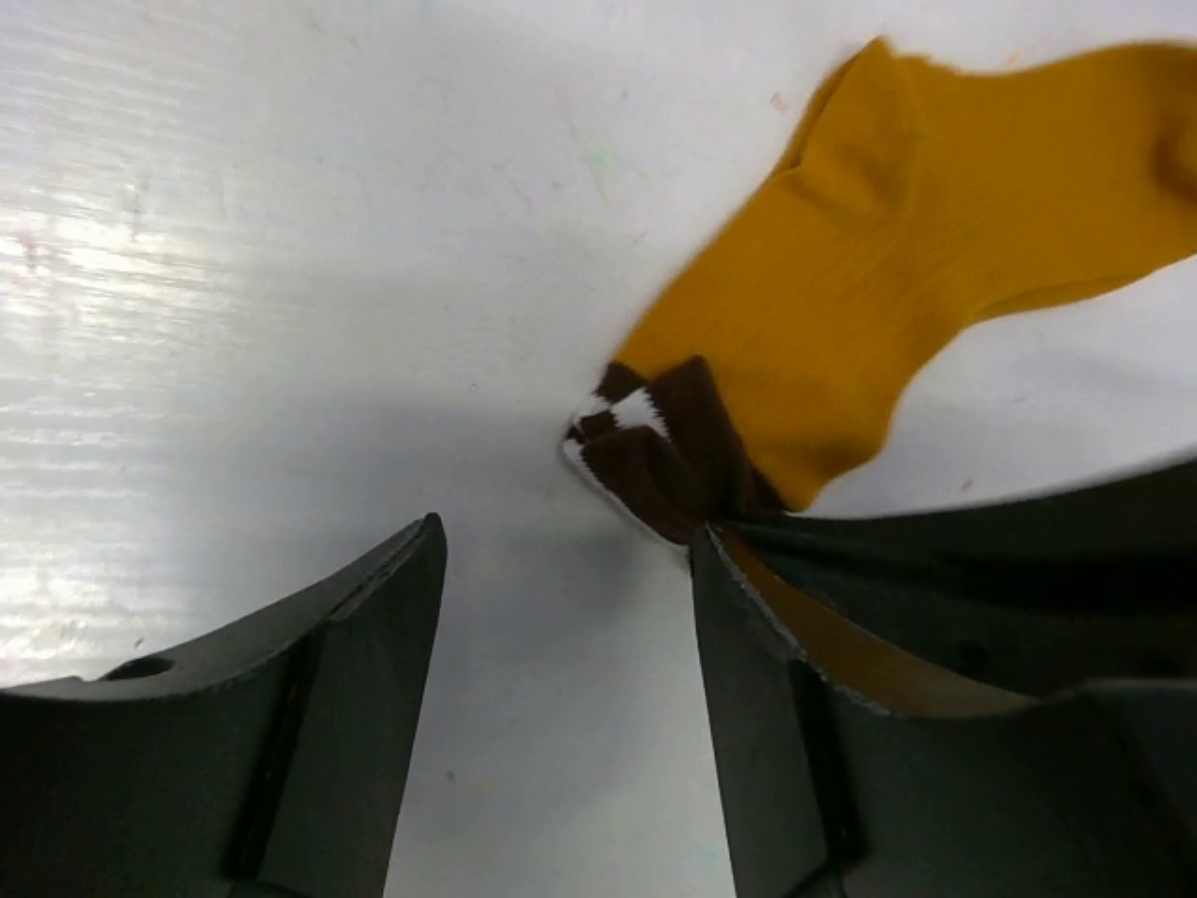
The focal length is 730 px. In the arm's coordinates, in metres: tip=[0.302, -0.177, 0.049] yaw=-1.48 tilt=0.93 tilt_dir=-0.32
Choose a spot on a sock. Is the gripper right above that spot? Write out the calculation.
Sock: at (937, 201)
Going straight down, the gripper lands at: (500, 516)
Error right in the image ≈ 0.141 m
Error up in the image ≈ 0.095 m
Image right, in the arm's axes = (cos(yaw), sin(yaw)) = (cos(-1.48), sin(-1.48)) = (0.091, -0.996)
Image up, in the arm's axes = (-sin(yaw), cos(yaw)) = (0.996, 0.091)
Move = error right · image right + error up · image up = 0.141 · (0.091, -0.996) + 0.095 · (0.996, 0.091) = (0.107, -0.132) m
Goal = tip + move = (0.302, -0.177) + (0.107, -0.132) = (0.409, -0.309) m
Length of the move = √(0.107² + (-0.132)²) = 0.170 m
Lined up (within 0.02 m)? 0.170 ≥ 0.02, so no
